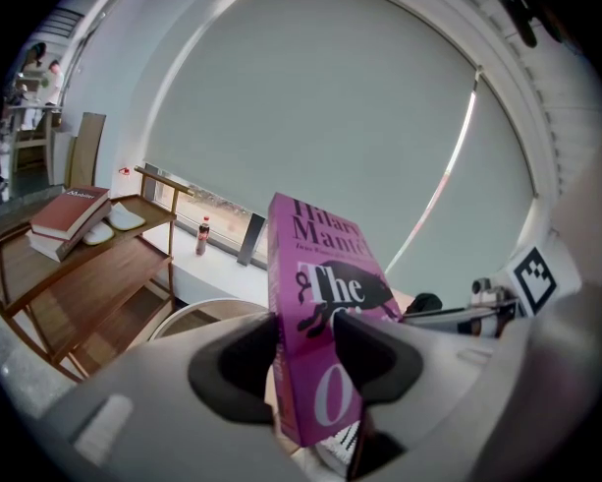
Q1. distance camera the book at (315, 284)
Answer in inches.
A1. 4.4 in

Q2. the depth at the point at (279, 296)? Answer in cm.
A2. 10.0 cm

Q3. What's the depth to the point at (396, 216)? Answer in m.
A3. 0.726 m

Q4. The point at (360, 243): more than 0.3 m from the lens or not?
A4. no

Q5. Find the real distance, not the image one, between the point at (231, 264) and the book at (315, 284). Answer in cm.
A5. 88.9 cm

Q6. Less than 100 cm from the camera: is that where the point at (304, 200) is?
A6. yes

